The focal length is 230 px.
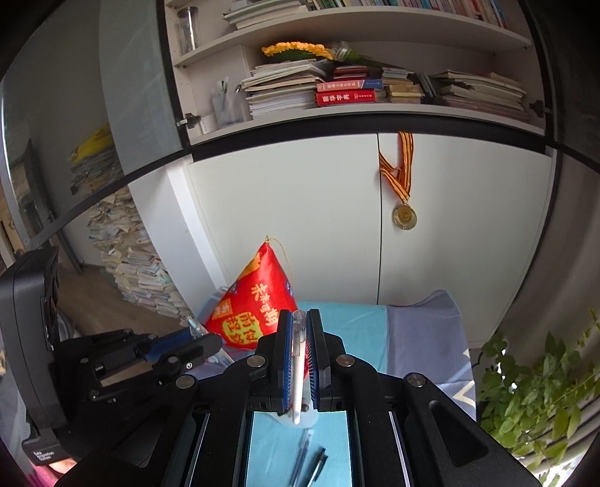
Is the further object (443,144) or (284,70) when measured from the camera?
(284,70)

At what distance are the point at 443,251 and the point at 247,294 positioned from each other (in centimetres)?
51.5

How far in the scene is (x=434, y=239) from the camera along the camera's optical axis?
0.527 meters

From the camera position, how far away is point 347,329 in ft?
1.356

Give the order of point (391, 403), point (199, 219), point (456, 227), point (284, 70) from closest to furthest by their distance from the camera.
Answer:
point (391, 403) → point (284, 70) → point (456, 227) → point (199, 219)

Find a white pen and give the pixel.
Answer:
(298, 367)

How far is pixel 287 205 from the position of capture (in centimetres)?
58.3

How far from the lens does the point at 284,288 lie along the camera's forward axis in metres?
0.362

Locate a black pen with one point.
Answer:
[319, 465]

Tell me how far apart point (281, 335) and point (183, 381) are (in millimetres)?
47

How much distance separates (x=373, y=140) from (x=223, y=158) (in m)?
0.376

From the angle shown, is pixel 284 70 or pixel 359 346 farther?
pixel 284 70

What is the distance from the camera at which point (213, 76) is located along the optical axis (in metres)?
0.480

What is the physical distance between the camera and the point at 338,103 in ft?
1.383

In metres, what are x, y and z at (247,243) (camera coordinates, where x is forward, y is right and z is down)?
(0.696, -0.154, -0.037)

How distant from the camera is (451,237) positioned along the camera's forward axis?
0.508 meters

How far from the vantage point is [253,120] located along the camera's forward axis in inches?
19.22

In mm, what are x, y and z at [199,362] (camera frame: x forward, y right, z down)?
(141, -70, 76)

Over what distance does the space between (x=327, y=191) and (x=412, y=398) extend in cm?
51.9

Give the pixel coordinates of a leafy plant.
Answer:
[536,405]

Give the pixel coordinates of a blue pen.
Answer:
[302,455]
